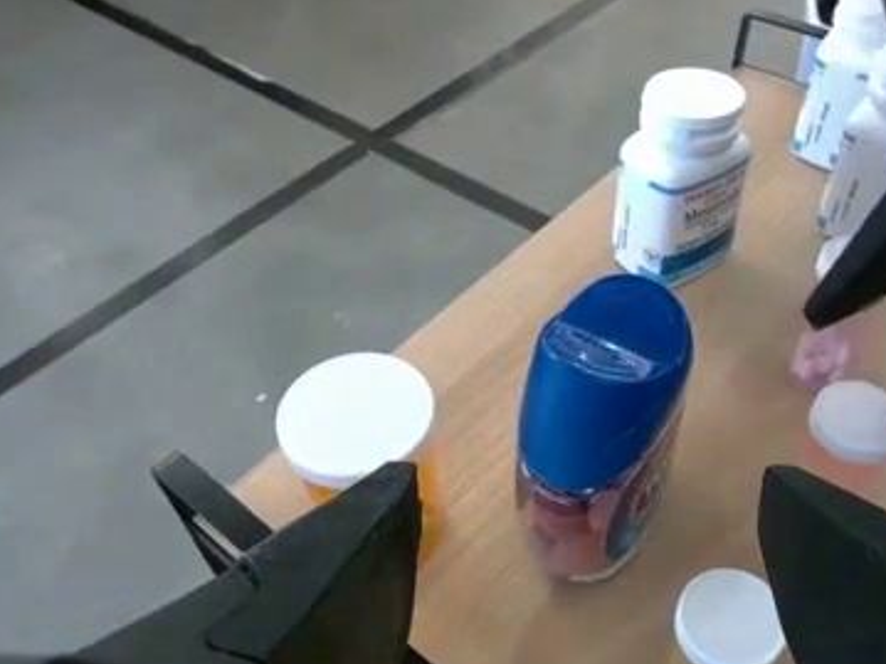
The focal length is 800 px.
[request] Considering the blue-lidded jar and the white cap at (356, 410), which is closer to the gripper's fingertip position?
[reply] blue-lidded jar
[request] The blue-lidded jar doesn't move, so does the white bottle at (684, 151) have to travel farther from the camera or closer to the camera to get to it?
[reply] closer
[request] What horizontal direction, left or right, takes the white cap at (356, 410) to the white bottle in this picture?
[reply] right
